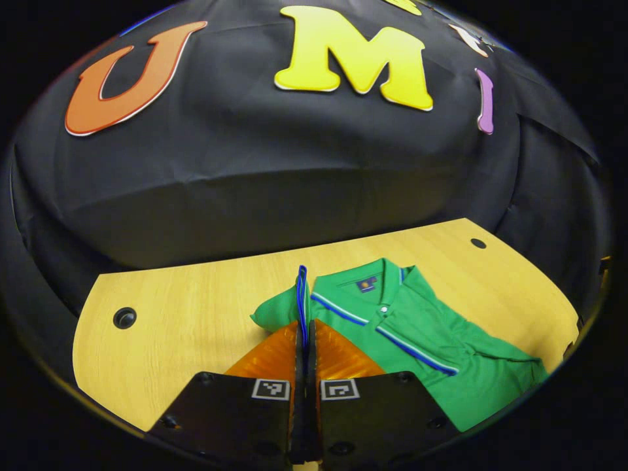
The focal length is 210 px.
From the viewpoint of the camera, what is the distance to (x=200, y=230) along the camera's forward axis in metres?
0.336

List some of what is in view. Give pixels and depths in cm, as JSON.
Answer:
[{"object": "green polo shirt", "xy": [415, 333], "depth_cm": 21.9}, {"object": "wooden worktop", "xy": [186, 327], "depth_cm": 22.9}]

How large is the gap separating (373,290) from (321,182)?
0.742 ft

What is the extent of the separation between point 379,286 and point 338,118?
326 mm

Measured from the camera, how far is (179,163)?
26.0 centimetres

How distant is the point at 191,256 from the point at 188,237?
0.163 feet

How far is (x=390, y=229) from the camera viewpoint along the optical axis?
49.2 centimetres

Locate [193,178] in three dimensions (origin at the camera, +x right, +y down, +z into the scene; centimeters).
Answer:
(-19.1, -10.3, 28.2)

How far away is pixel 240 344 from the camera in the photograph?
21.8cm

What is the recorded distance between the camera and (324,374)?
0.075 m

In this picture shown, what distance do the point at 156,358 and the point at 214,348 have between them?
92 millimetres

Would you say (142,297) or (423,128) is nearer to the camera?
(142,297)

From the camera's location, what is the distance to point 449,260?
15.04 inches

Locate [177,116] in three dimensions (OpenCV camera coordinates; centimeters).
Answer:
(-20.6, -21.0, 21.8)

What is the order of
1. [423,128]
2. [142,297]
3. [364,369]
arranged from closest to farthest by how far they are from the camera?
[364,369] → [142,297] → [423,128]

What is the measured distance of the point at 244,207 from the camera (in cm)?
34.1

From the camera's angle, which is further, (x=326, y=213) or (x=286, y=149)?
(x=326, y=213)

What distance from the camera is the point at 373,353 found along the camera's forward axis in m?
0.208
